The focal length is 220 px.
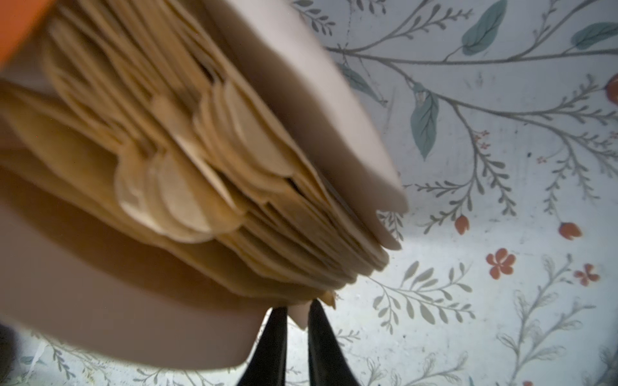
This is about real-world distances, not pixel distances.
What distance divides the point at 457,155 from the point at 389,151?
0.04 meters

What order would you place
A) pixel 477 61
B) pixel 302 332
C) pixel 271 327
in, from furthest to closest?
pixel 302 332
pixel 477 61
pixel 271 327

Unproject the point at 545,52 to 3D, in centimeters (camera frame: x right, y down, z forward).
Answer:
(13.3, -6.8, 11.7)

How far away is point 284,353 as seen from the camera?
0.08 meters

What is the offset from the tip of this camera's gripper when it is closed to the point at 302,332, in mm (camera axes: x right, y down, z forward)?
(4, 41, 52)

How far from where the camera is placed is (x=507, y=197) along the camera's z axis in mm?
125

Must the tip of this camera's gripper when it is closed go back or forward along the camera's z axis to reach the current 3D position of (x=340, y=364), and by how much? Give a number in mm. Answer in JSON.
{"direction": "back", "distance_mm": 34}

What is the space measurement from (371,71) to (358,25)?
0.084 feet

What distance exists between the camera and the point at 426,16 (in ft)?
0.40

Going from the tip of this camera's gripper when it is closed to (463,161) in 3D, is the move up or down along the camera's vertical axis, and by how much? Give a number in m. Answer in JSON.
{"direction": "up", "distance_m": 0.065}

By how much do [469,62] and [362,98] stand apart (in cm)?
6.0

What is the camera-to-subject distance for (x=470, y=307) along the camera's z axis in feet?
0.44

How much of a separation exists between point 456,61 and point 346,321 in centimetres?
16.1

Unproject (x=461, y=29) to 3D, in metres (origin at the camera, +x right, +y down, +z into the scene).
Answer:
(0.090, -0.082, 0.120)

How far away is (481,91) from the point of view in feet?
0.40

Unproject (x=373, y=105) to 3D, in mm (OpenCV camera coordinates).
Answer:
(45, -46, 129)

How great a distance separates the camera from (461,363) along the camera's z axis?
137mm

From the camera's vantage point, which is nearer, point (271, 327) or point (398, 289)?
point (271, 327)

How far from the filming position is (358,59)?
127mm

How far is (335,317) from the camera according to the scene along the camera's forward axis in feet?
0.47

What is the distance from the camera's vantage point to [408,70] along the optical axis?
12.5 cm

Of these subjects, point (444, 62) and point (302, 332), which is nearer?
point (444, 62)

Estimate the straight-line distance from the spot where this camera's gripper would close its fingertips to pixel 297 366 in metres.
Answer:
0.09

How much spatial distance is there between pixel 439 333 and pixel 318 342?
0.376 feet

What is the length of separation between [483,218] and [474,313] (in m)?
0.06

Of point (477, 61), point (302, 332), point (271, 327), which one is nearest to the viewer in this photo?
point (271, 327)

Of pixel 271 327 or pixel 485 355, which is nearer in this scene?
pixel 271 327
